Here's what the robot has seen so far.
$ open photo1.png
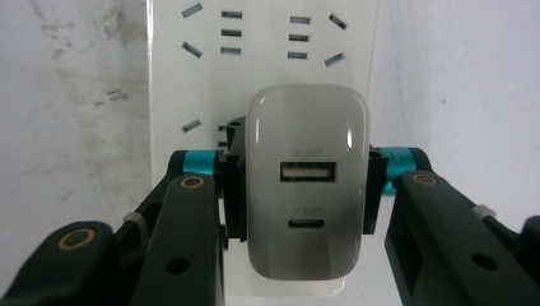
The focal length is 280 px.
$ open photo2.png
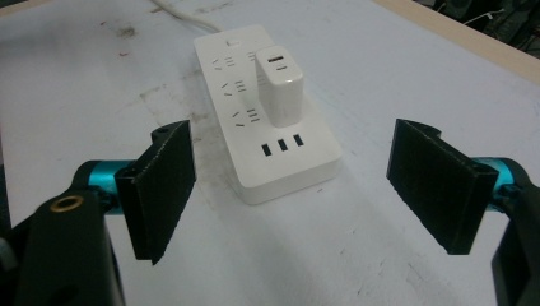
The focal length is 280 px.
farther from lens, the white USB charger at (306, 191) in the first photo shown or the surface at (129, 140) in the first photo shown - The surface at (129, 140) in the first photo shown
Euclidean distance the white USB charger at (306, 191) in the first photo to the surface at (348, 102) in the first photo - 2.9 cm
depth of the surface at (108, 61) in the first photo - 12.9 cm
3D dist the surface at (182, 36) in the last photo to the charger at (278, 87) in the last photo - 24.9 cm
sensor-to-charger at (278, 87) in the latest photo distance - 20.1 cm
